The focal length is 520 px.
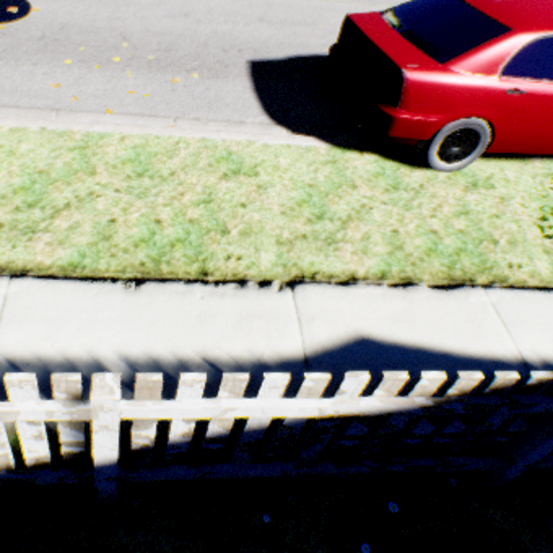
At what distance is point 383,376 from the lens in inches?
106

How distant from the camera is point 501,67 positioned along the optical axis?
207 inches

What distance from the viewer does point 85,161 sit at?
15.9 feet

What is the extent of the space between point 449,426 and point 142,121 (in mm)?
4294

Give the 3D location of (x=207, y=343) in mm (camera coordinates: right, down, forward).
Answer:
(-525, 478, 3950)

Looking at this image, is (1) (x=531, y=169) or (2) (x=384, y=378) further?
(1) (x=531, y=169)

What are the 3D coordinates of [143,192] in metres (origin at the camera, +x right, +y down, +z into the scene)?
(-1.26, -0.79, 4.76)

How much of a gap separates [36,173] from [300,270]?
2.61m

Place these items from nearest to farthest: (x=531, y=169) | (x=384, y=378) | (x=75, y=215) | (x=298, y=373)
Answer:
(x=384, y=378) → (x=298, y=373) → (x=75, y=215) → (x=531, y=169)

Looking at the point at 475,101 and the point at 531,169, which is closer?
the point at 475,101

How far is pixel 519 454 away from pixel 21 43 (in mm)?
6790

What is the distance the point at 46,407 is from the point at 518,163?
5.94 m

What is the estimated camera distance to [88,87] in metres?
5.83

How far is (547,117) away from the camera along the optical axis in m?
5.73

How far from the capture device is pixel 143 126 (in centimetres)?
539

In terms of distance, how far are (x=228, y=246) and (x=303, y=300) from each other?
79cm

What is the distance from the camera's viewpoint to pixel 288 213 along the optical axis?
5.01 metres

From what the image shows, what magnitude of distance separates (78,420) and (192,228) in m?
2.32

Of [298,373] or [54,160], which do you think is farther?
[54,160]

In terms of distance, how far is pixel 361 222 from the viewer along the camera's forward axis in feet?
17.0

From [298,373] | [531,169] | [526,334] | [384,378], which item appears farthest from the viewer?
[531,169]

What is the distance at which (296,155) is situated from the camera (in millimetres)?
5632

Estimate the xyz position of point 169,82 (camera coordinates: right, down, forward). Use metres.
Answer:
(-1.36, -2.48, 6.25)
